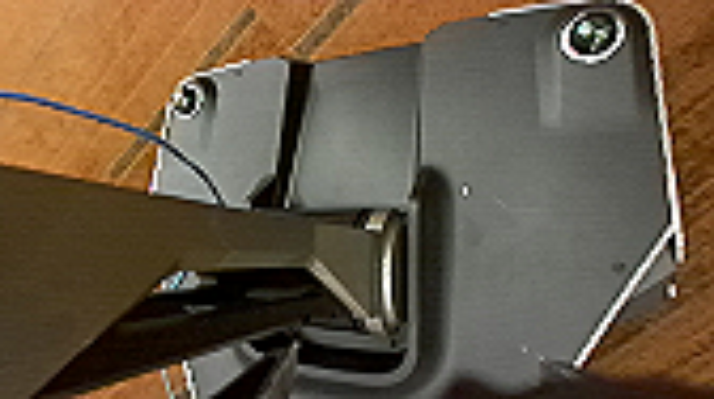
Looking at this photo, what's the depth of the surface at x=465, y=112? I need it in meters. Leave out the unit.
0.422
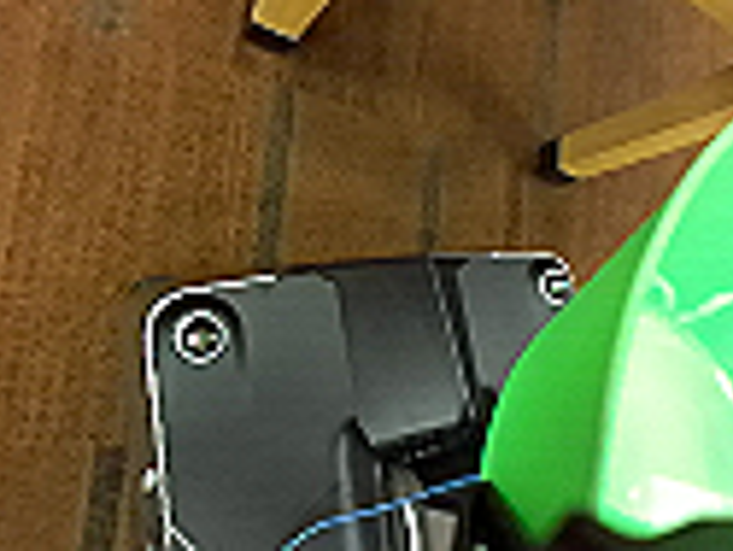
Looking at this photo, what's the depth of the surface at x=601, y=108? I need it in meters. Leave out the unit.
1.334
